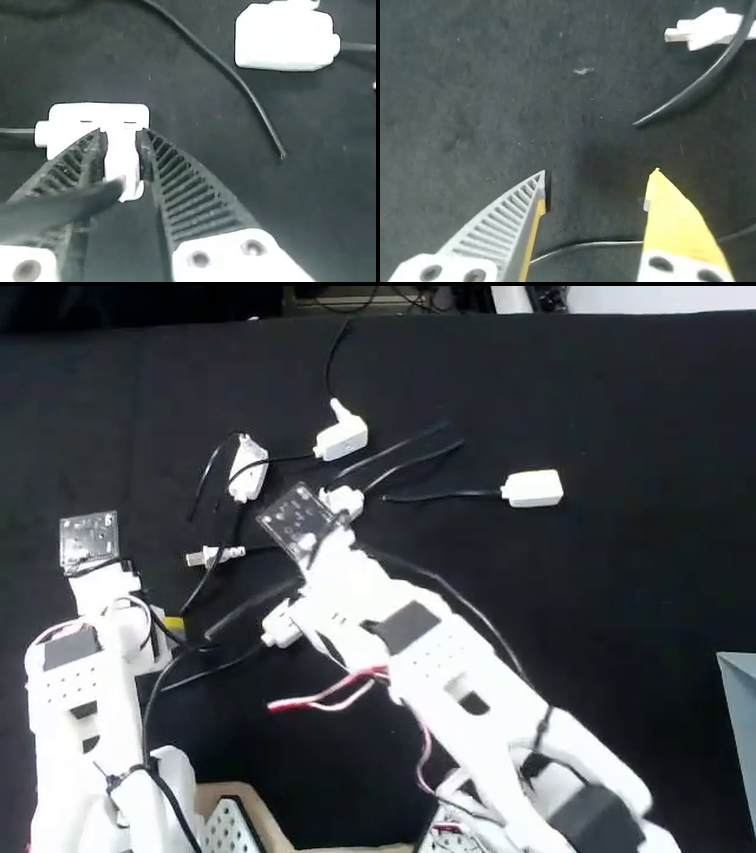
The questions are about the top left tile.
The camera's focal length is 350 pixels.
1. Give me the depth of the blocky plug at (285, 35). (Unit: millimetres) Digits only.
177
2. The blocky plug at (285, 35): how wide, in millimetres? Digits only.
53
